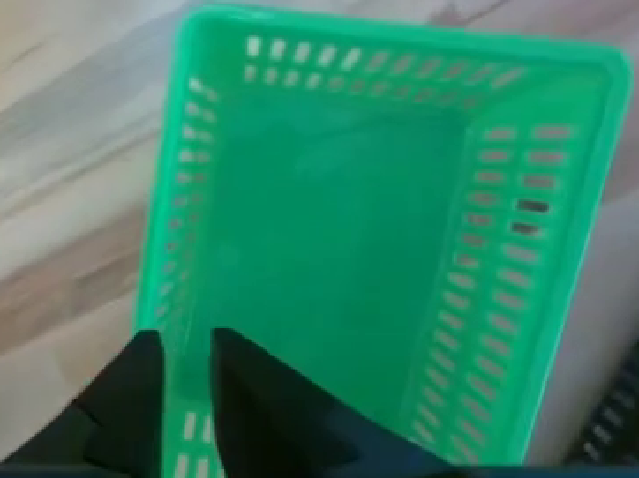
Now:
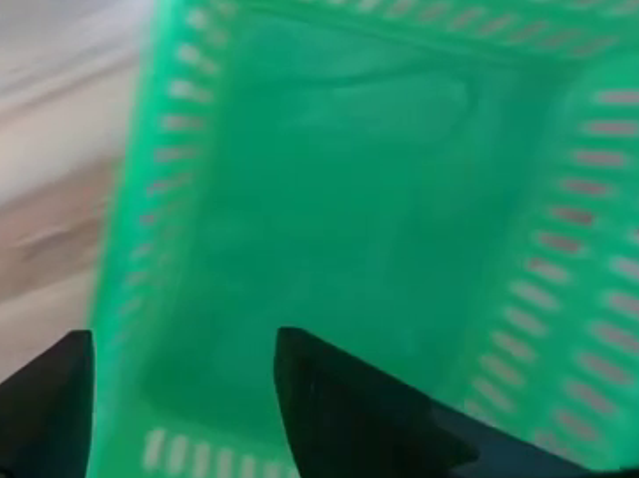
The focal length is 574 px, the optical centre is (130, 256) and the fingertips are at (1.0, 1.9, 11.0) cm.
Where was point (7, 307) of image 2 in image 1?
[69, 327]
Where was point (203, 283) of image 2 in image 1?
[213, 296]
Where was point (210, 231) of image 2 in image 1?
[217, 256]
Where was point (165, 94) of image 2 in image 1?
[176, 158]
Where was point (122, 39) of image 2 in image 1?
[141, 122]
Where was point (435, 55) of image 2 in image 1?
[367, 115]
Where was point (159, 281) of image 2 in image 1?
[181, 295]
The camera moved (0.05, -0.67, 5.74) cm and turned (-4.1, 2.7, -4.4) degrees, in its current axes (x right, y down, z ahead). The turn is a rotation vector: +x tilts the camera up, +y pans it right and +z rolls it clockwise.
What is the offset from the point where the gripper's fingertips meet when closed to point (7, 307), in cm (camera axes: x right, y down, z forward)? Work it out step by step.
Same point in image 1: (69, 327)
Lens distortion: small
Without the rotation = (69, 327) rotated by (4.1, -2.7, 4.4) degrees = (38, 280)
Shift in x = 38 - 7 = 31 px
Pixels from centre = 38 - 130 = -92 px
Depth = (focal length * move right - pixels from centre * move ahead) / shift = (574 * 0.05 - (-92) * 5.74) / 31 = (28.7 - (-528.08)) / 31 = 556.78 / 31 = 18.0 cm
Right of the camera = (x - centre x) * depth / focal length = (7 - 130) * 18.0 / 574 = -3.9 cm
Down from the camera = (y - centre y) * depth / focal length = (307 - 256) * 18.0 / 574 = 1.6 cm
Offset = (right, down, depth) - fingertips = (-3.9, 1.6, 18.0) - (1.0, 1.9, 11.0) = (-4.9, -0.3, 7.0) cm
Is that point where the fingertips would close? no
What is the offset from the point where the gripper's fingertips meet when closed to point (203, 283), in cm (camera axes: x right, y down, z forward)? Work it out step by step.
Same point in image 1: (213, 296)
Lens distortion: small
Without the rotation = (213, 296) rotated by (4.1, -2.7, 4.4) degrees = (184, 260)
Shift in y = 260 - 283 = -23 px
Pixels from centre = 260 - 256 = 4 px
Depth = (focal length * move down - pixels from centre * move ahead) / shift = (574 * (-0.67) - 4 * 5.74) / (-23) = (-384.58 - 22.96) / (-23) = -407.54 / (-23) = 17.7 cm
Right of the camera = (x - centre x) * depth / focal length = (203 - 130) * 17.7 / 574 = 2.3 cm
Down from the camera = (y - centre y) * depth / focal length = (283 - 256) * 17.7 / 574 = 0.8 cm
Offset = (right, down, depth) - fingertips = (2.3, 0.8, 17.7) - (1.0, 1.9, 11.0) = (1.3, -1.1, 6.7) cm
Is that point where the fingertips would close? no
